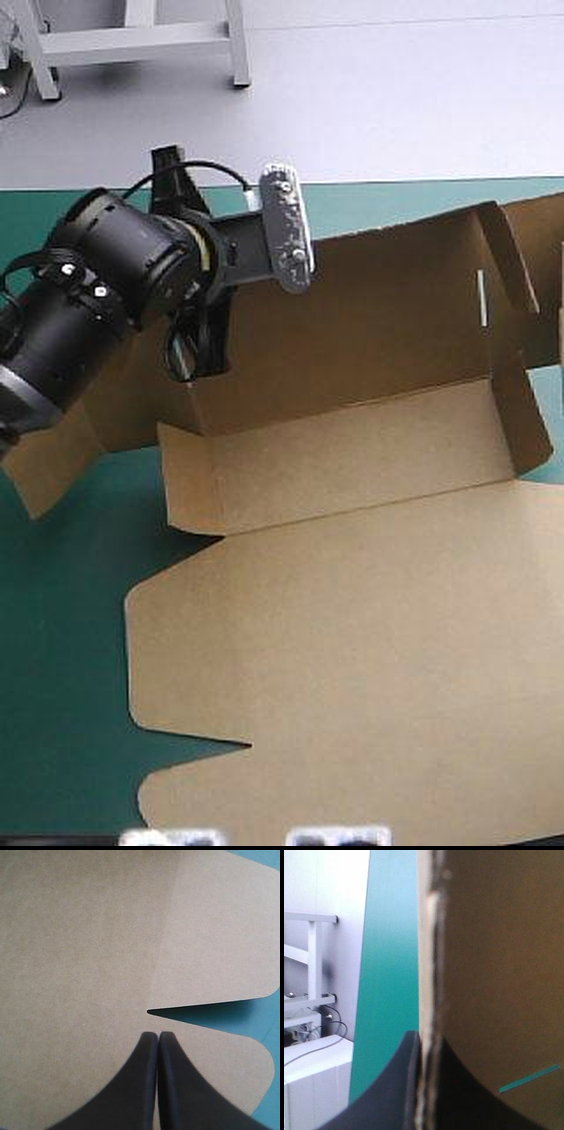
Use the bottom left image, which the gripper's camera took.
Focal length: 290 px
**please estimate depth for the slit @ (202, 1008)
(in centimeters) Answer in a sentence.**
It's roughly 24.1 centimeters from the lens.

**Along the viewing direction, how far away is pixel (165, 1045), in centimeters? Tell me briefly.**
Estimated at 10.4 centimeters.

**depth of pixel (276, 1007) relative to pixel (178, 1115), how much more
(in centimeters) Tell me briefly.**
Approximately 17.8 centimeters.

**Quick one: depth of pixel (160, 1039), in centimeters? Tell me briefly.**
Looks like 11.0 centimeters.

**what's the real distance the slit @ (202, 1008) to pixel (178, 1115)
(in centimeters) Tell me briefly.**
Close to 18.2 centimeters.

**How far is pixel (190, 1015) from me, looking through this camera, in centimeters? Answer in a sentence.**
It's 23.9 centimeters away.

